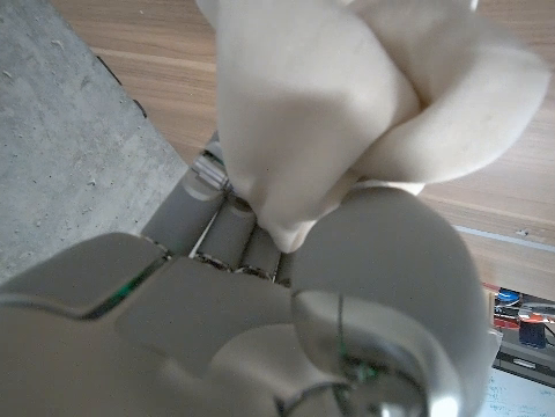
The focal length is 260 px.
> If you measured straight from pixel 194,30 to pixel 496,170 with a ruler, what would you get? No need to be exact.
37 centimetres.
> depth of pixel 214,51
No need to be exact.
29 centimetres.
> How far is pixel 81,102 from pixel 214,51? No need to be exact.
22 centimetres.
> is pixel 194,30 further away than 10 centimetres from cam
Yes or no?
Yes.
